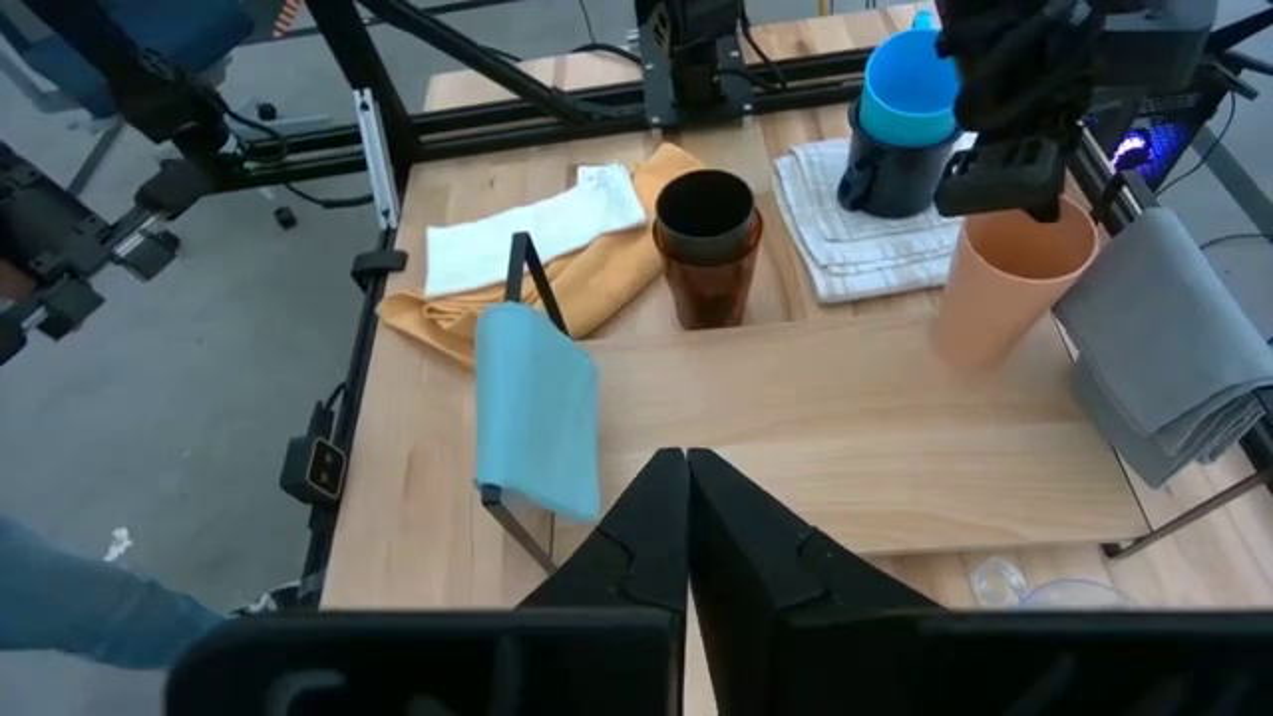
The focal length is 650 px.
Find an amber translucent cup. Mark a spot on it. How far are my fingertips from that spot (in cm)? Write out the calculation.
Where the fingertips would meet: at (692, 472), depth ≈ 10.9 cm
Amber translucent cup: at (709, 251), depth ≈ 49.6 cm
Forward = object depth − fingertip depth = 49.6 − 10.9 = 38.7 cm
Right of the fingertips ≈ 5.0 cm
Down from the fingertips ≈ -10.4 cm
Straight-line distance = √(forward² + right² + down²) = √(38.7² + 5.0² + (-10.4)²) = 40.4 cm
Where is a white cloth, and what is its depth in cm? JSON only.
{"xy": [852, 257], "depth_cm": 61.0}
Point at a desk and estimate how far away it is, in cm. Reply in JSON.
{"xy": [398, 547], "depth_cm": 52.8}
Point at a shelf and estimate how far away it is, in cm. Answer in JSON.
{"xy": [874, 430], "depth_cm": 48.9}
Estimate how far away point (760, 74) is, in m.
0.79
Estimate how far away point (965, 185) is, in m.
0.34
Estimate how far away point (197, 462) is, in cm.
163.1
